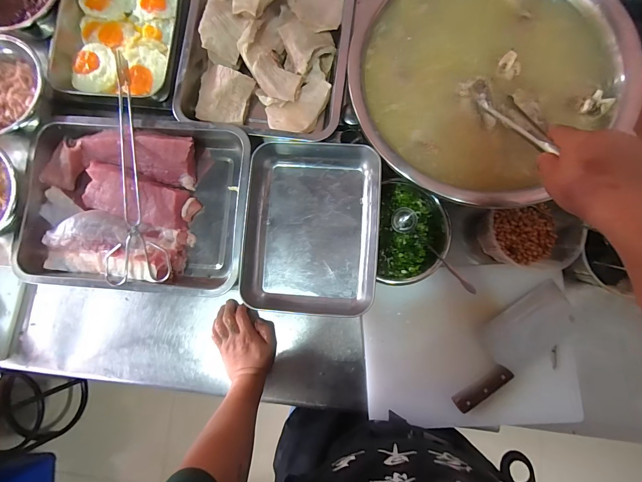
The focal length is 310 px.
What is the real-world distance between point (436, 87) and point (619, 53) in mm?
269

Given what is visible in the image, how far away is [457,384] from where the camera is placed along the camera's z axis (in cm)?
57.6

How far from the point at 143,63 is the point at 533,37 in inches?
24.87

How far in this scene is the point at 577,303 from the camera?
0.591 metres

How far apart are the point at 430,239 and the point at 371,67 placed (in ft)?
1.028

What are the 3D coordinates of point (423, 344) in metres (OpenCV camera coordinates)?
(0.199, 0.202, 0.598)

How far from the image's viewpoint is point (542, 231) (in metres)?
0.566

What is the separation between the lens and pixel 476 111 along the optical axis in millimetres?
474

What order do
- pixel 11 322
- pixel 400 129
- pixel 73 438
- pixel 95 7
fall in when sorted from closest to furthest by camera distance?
pixel 400 129, pixel 95 7, pixel 11 322, pixel 73 438

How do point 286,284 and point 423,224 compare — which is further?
point 423,224

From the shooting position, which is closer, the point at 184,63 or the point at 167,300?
the point at 184,63

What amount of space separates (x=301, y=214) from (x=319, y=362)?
308 millimetres

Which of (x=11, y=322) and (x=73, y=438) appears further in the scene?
(x=73, y=438)

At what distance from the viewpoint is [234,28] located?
1.604 feet

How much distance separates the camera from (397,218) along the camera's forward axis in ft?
1.927

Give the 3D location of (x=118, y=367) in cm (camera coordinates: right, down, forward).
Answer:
(-40.9, 25.6, 62.3)

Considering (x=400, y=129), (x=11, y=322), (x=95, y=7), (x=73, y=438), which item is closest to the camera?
(x=400, y=129)

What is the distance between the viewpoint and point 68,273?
0.490 metres

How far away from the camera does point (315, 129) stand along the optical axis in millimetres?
515

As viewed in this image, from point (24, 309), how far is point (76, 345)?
0.444 feet

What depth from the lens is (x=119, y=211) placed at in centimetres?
48.6

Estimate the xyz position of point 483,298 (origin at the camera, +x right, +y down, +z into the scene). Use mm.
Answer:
(314, 112, 595)

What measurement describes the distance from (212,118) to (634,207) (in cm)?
53.8
